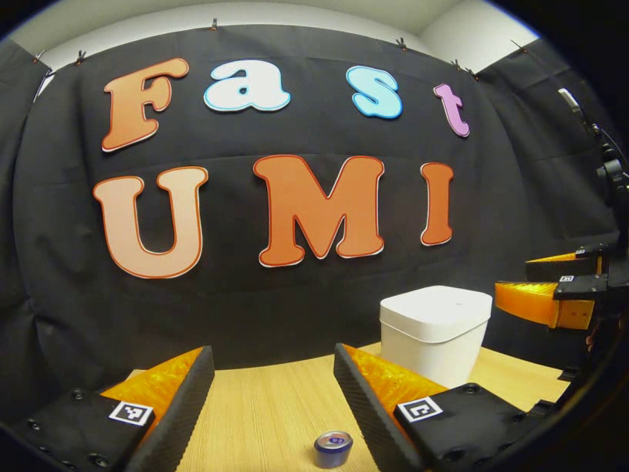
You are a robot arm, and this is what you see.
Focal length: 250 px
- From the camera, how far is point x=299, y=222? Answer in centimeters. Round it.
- The camera is 65 cm from point x=299, y=222.
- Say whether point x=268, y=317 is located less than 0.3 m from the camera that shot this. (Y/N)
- N
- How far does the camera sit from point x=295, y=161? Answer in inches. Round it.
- Maybe 25 in.
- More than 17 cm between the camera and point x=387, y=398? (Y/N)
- N
